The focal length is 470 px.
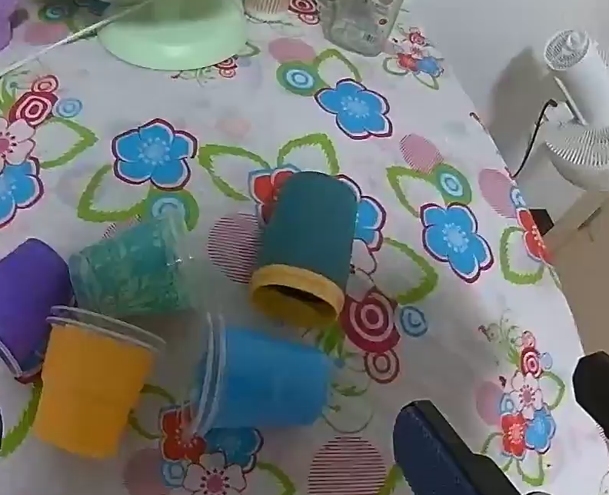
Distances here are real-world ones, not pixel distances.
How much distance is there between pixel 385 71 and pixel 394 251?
10.17 inches

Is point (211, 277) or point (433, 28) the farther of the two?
point (433, 28)

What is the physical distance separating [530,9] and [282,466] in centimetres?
84.1

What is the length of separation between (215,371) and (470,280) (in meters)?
0.267

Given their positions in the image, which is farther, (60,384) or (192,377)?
(192,377)

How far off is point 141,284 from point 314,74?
0.341 meters

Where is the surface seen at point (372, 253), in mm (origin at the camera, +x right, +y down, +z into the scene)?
(59, 5, 405)

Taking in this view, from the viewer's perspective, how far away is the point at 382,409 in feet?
1.107

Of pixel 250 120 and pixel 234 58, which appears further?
pixel 234 58

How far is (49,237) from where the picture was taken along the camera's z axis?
1.098ft

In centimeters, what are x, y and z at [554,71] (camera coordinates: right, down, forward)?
(43.2, -28.6, 67.3)

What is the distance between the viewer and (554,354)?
1.335 ft

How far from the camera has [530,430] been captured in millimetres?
361

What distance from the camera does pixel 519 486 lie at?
1.095ft

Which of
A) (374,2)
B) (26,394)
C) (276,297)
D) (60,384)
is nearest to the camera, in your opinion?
(60,384)

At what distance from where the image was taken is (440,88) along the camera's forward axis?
0.565 metres

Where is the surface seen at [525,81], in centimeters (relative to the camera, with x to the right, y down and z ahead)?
(49.1, -34.5, 89.3)

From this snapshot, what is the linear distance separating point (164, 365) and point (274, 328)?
8.5 cm

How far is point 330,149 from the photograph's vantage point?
1.491ft

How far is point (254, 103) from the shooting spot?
46.3 cm

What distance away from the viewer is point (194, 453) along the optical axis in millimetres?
286

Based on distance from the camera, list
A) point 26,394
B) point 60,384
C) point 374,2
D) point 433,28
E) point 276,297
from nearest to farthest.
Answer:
point 60,384 → point 26,394 → point 276,297 → point 374,2 → point 433,28

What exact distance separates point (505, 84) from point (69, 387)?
0.959m
